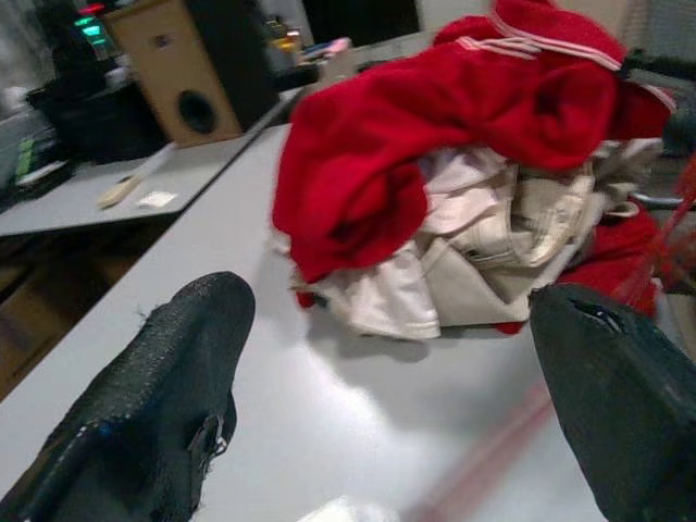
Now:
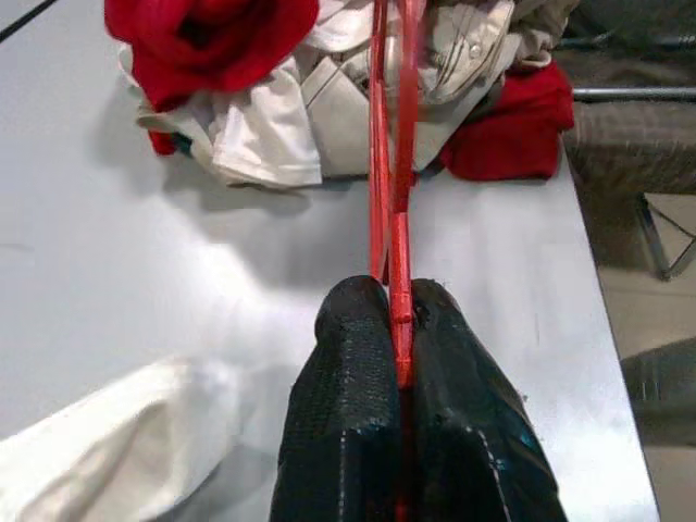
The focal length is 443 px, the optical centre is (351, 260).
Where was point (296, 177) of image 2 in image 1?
[419, 333]
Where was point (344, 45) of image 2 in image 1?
[452, 226]
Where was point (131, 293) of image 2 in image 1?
[288, 429]
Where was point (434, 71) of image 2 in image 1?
[528, 233]
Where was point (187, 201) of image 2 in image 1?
[327, 348]
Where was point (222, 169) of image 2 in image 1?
[358, 325]
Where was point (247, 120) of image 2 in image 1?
[376, 287]
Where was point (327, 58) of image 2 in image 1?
[439, 238]
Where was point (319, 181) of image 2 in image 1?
[438, 334]
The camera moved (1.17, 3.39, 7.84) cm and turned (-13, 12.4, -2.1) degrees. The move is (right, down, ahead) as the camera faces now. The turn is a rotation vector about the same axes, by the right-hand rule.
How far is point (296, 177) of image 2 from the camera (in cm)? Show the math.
In image 1: (419, 333)
Lens distortion: small
Corrected for the turn = (419, 333) rotated by (13, -12.4, 2.1) degrees = (321, 232)
Disparity in y = 232 - 177 = 55 px
Pixels from centre = 232 - 260 = -28 px
Depth = (focal length * move down - pixels from centre * move ahead) / disparity = (443 * 3.39 - (-28) * 7.84) / 55 = (1501.77 - (-219.52)) / 55 = 1721.29 / 55 = 31.3 cm
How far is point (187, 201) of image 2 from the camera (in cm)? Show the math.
In image 1: (327, 348)
Lens distortion: small
Corrected for the turn = (327, 348) rotated by (13, -12.4, 2.1) degrees = (228, 245)
Disparity in y = 245 - 201 = 44 px
Pixels from centre = 245 - 260 = -15 px
Depth = (focal length * move down - pixels from centre * move ahead) / disparity = (443 * 3.39 - (-15) * 7.84) / 44 = (1501.77 - (-117.6)) / 44 = 1619.37 / 44 = 36.8 cm
